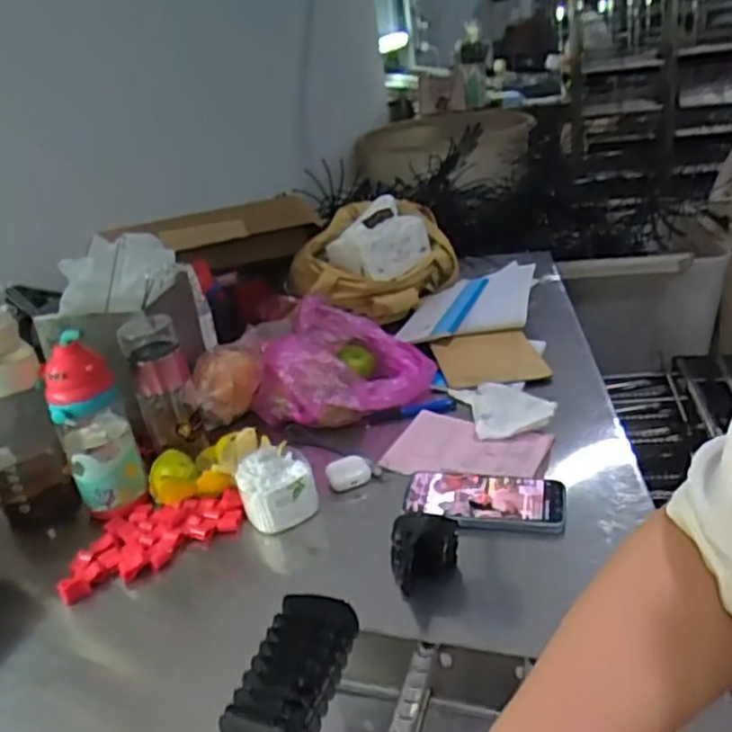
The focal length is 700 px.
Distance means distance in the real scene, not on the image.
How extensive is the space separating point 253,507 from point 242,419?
271 mm

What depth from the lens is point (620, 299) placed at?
5.186ft

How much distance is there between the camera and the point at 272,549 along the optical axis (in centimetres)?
74.6

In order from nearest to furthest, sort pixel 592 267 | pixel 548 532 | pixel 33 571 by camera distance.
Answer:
pixel 548 532 → pixel 33 571 → pixel 592 267

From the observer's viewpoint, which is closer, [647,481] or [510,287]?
[510,287]

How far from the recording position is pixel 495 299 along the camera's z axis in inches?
47.17

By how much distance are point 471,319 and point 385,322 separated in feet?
0.472

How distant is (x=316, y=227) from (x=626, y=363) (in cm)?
84.1

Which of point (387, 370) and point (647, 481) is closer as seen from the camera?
point (387, 370)

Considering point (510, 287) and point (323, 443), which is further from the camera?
point (510, 287)

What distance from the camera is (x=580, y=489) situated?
1.345 meters

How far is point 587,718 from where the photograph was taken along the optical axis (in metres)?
0.369

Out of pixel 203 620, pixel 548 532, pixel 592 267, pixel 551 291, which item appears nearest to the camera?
pixel 548 532

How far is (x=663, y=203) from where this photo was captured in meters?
1.697

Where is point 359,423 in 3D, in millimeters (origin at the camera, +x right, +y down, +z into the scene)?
(-9, 74, 913)

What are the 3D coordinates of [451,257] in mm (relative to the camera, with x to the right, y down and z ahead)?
(156, -197, 1281)

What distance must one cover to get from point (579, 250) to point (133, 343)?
1.369 meters

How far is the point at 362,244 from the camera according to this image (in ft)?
3.702

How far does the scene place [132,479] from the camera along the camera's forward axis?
81.8 cm

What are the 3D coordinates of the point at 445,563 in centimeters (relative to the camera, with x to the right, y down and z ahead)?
(7.2, 18.0, 64.0)

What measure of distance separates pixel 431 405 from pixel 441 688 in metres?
0.433

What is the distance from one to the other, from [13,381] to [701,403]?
122.5 centimetres

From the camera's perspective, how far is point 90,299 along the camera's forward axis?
855mm
